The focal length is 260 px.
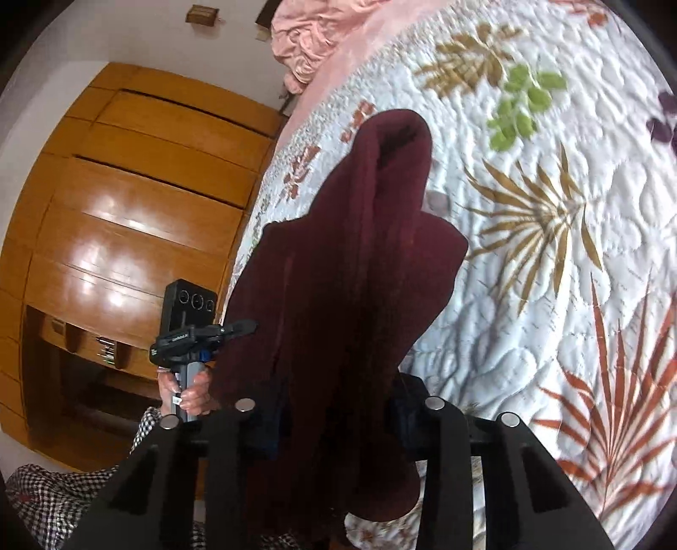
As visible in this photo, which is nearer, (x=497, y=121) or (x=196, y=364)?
(x=497, y=121)

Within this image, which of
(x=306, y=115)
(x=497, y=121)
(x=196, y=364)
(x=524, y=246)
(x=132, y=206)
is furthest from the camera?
(x=132, y=206)

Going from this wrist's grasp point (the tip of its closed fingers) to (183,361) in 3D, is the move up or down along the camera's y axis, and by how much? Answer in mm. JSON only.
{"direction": "down", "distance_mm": 52}

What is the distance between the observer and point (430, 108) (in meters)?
0.187

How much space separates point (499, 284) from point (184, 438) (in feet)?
0.496

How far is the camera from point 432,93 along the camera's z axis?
188 mm

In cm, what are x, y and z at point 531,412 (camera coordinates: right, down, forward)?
(8.4, 5.4, 8.0)

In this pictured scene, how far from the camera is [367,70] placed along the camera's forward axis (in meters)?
0.352

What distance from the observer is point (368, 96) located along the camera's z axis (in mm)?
303

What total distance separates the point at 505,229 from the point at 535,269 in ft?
0.097

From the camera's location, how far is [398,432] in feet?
0.253

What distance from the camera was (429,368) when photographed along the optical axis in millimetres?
140

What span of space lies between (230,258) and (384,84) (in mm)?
1744

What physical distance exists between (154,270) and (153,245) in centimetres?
18.2

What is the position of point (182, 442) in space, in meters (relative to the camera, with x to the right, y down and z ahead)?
(-0.049, 0.048, 0.061)

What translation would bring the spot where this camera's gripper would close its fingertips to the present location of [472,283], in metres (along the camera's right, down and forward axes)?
(0.074, -0.039, 0.002)

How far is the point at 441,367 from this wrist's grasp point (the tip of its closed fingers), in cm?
5.7

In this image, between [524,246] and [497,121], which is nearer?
[524,246]

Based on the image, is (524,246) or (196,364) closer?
(524,246)

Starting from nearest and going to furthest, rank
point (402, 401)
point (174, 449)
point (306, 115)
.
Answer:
point (174, 449) → point (402, 401) → point (306, 115)

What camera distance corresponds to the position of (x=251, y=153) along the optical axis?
1886 mm

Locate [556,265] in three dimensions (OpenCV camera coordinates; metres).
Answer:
(0.101, -0.011, 0.088)

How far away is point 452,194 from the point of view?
0.505 feet

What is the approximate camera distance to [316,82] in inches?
31.37

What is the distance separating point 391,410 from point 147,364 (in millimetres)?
2212

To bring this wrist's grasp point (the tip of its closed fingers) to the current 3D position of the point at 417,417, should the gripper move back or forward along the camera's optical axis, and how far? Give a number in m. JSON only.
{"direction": "back", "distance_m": 0.053}

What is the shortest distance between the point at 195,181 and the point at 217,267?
27.66 inches
